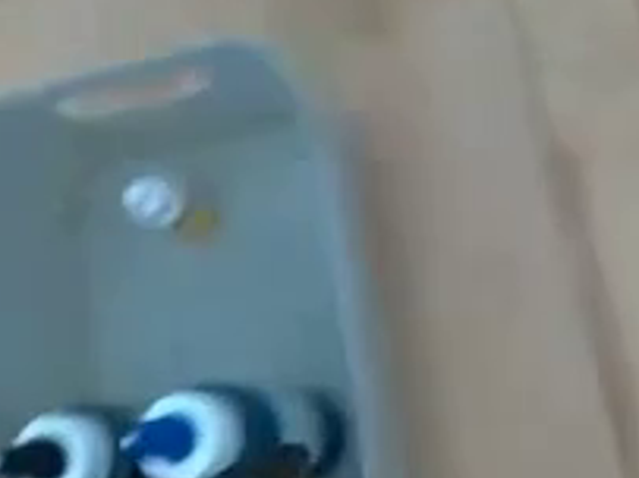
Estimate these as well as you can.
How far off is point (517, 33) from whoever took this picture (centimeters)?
About 38.7 cm
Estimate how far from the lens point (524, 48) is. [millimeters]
About 386 mm
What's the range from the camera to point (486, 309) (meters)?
About 0.378 m
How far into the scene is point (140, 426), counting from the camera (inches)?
About 12.5 in
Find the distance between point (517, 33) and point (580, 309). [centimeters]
About 10.9 cm
